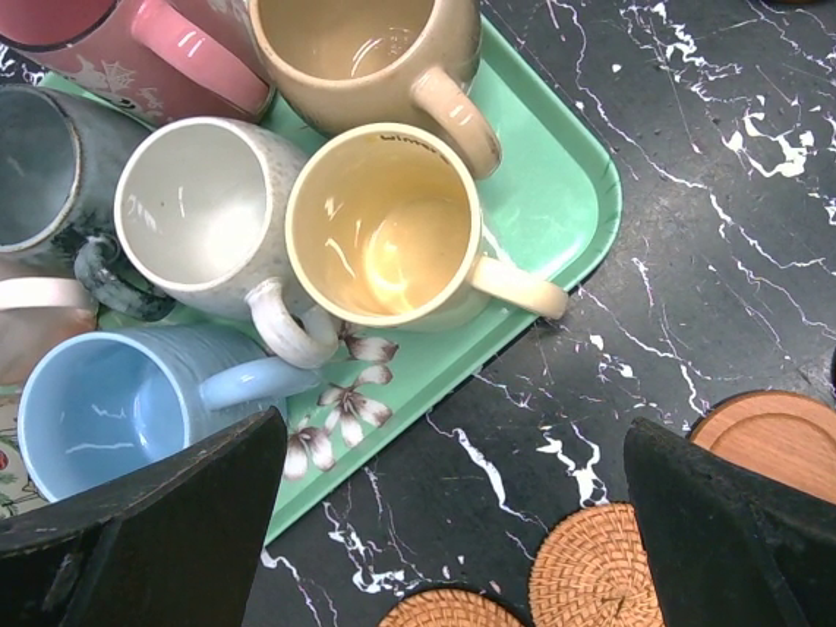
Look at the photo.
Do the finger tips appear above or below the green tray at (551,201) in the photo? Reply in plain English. In the photo, the finger tips are below the green tray at (551,201).
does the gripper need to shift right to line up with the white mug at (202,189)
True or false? false
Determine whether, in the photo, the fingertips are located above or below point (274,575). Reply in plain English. The fingertips appear above point (274,575) in the photo.
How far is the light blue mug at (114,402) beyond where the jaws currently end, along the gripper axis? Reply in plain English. Approx. 101 millimetres.
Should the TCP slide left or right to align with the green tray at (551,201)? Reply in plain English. Pretty sure it's right.
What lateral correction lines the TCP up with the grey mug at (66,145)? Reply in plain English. Roughly 190 millimetres left for the grey mug at (66,145).
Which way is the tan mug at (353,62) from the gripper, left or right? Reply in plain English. For the tan mug at (353,62), it's left.
